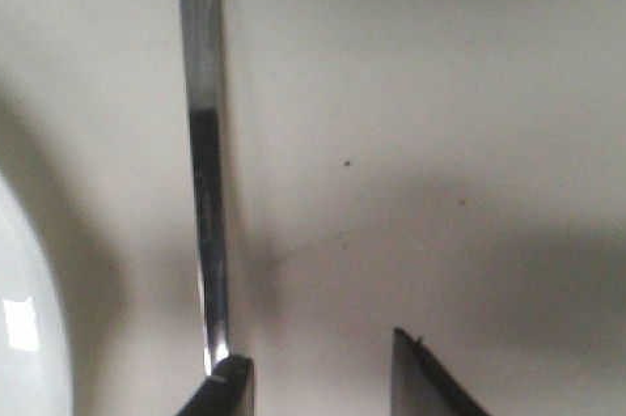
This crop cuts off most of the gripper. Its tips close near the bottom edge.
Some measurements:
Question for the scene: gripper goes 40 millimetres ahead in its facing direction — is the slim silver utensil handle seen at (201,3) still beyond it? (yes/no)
yes
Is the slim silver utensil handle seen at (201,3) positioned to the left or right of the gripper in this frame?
Should be left.
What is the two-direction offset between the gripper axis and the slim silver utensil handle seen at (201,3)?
Go 31 millimetres to the left and 66 millimetres up.
